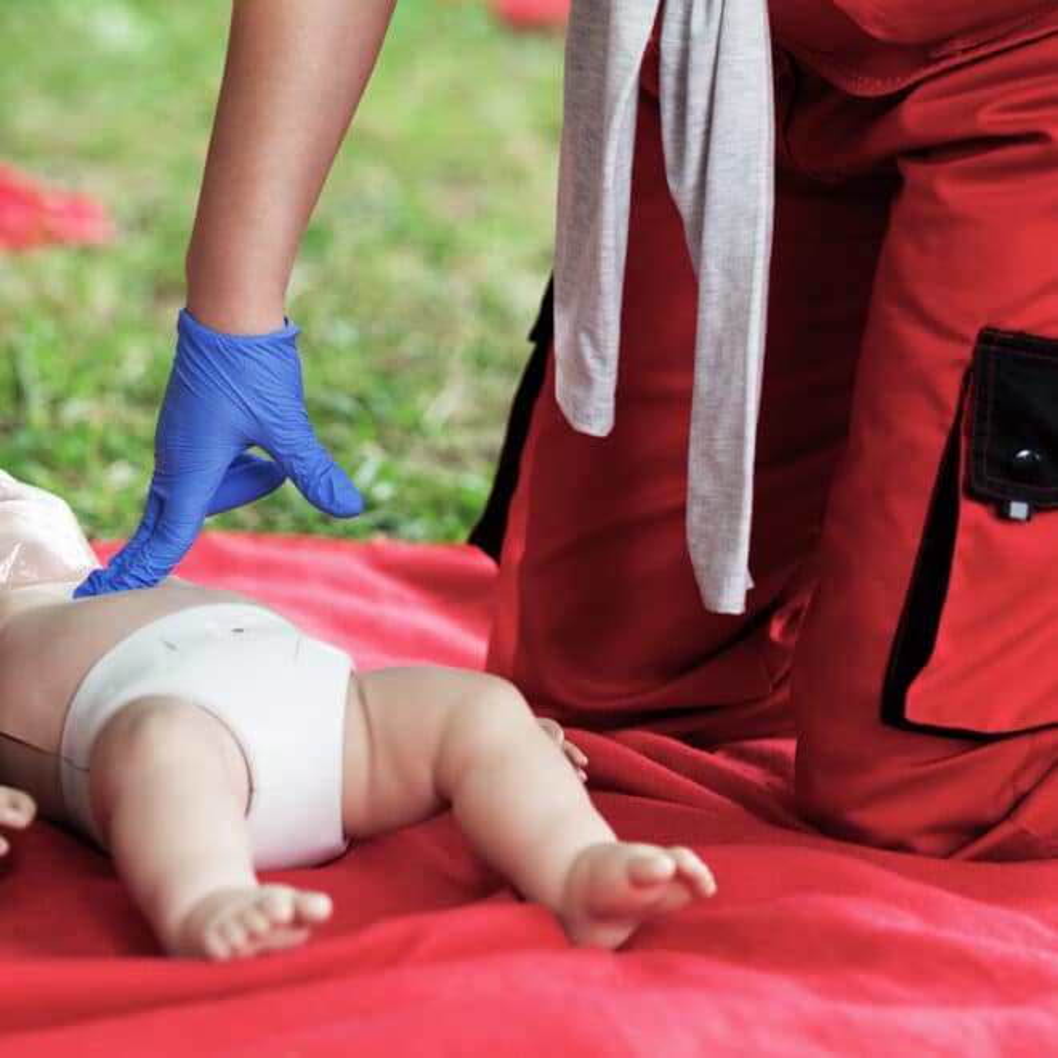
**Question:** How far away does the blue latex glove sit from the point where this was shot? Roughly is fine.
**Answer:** 5 ft

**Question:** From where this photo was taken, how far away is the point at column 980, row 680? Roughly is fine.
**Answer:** 5 ft

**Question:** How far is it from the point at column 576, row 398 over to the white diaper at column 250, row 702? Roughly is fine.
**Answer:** 1 ft

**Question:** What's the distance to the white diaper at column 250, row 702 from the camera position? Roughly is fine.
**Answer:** 5 ft

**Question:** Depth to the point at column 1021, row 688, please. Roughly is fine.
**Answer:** 5 ft

